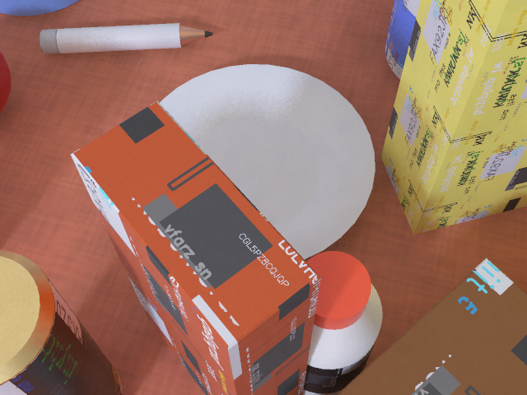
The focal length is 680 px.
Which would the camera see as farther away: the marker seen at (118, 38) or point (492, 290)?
the marker seen at (118, 38)

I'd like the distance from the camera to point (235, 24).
about 48.4 cm

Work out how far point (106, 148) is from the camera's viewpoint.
about 23.1 cm

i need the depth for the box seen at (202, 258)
about 21.0 cm

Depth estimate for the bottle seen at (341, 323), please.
about 27.6 cm

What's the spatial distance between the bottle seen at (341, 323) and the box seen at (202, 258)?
about 8.9 cm

